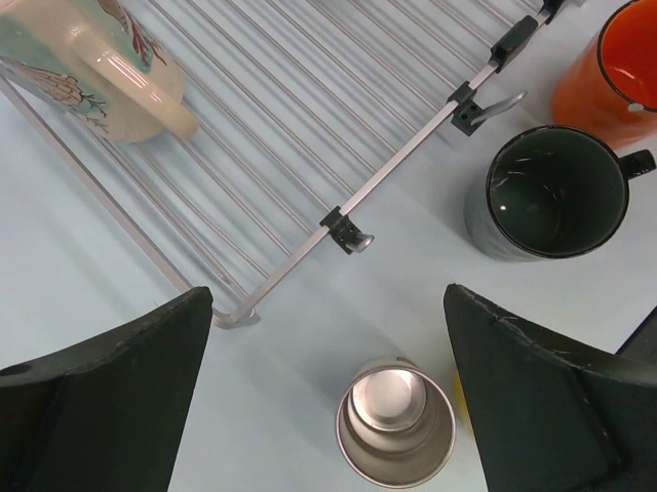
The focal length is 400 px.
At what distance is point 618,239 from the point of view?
0.34 m

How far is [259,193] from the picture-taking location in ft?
1.21

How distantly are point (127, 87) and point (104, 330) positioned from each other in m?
0.22

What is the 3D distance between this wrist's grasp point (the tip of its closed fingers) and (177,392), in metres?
0.06

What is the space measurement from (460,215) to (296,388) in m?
0.21

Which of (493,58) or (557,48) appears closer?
(493,58)

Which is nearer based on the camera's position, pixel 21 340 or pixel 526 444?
pixel 526 444

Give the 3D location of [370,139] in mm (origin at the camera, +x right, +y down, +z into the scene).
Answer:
(34, -99, 364)

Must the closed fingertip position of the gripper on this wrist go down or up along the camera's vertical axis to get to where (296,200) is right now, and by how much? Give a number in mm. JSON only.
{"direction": "up", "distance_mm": 62}

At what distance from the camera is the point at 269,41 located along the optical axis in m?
0.38

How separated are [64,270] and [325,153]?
0.887 feet

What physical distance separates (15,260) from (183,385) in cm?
36.4

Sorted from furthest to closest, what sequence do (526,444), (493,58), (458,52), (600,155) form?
(458,52) → (493,58) → (600,155) → (526,444)

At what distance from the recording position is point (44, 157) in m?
0.39

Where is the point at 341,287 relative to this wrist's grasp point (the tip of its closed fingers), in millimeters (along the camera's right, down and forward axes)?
(10, 16, 201)

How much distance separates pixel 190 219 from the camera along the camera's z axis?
37.0cm

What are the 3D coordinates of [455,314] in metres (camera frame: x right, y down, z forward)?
(0.041, 0.022, 0.134)

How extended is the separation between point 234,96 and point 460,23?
0.22m

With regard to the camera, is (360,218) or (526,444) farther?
(360,218)

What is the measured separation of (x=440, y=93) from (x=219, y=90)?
0.21 meters

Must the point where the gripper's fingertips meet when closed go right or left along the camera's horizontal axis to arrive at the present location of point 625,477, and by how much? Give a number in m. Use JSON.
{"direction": "right", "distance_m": 0.044}

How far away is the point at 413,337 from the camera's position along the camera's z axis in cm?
34.1

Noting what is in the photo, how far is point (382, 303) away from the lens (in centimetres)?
34.6

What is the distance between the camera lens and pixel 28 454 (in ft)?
0.22

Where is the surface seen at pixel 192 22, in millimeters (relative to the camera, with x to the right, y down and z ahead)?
(-138, -225, 393)

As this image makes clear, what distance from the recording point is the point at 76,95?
0.27 metres

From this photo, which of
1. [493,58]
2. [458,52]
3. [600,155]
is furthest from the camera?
[458,52]
